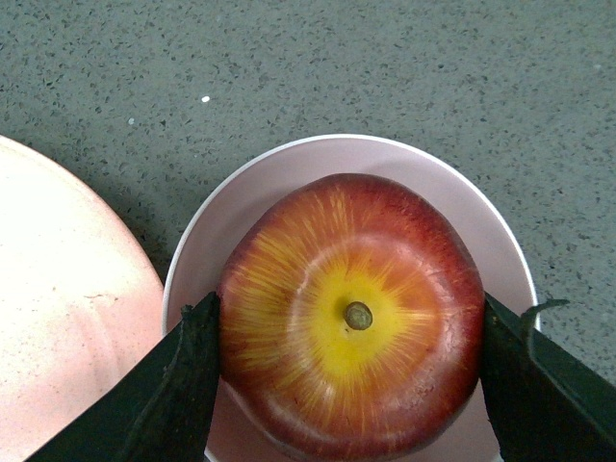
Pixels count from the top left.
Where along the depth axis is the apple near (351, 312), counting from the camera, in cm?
8.7
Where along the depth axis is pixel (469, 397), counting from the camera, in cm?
8.7
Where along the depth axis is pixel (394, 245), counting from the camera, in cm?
8.8
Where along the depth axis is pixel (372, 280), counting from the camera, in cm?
8.8
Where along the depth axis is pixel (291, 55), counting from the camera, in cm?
19.6
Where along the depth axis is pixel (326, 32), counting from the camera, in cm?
20.3
